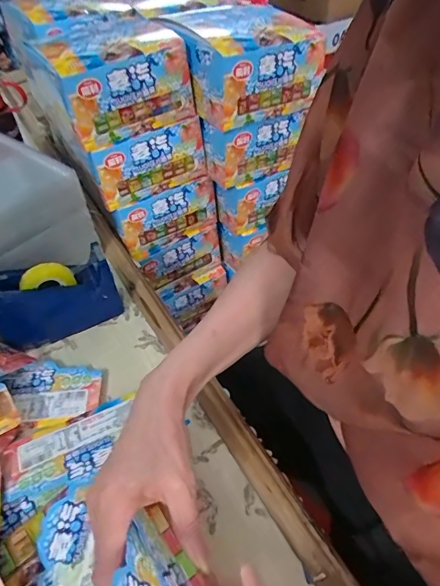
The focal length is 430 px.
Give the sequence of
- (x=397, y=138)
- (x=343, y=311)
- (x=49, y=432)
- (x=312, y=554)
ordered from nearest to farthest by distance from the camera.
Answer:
(x=397, y=138)
(x=343, y=311)
(x=312, y=554)
(x=49, y=432)

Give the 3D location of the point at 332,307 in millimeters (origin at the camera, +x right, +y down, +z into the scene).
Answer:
(76, 10, 290)

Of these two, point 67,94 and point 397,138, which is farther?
point 67,94

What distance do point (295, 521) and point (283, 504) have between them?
0.051 feet

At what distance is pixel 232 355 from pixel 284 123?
0.362 meters

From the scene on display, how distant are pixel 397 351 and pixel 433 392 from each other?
27 millimetres

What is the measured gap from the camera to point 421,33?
0.659 feet

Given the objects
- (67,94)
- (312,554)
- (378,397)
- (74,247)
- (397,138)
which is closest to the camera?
(397,138)

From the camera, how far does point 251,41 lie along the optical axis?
0.493 metres

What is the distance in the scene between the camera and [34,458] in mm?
394

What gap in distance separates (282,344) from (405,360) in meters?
0.127

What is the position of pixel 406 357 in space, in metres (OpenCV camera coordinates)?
(0.100, 0.034, 0.228)

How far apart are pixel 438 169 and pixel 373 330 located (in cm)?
9.3

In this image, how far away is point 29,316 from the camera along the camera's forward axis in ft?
1.540

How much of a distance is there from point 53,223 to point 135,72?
0.199 m

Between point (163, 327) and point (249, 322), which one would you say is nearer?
point (249, 322)

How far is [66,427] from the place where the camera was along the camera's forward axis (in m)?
0.420

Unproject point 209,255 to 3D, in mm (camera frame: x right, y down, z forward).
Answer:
(-17, -62, 716)

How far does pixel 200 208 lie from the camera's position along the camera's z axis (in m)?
0.649

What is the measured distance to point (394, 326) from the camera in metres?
0.233

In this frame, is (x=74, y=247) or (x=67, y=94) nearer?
(x=67, y=94)

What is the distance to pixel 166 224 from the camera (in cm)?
63.4

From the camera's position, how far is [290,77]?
529mm
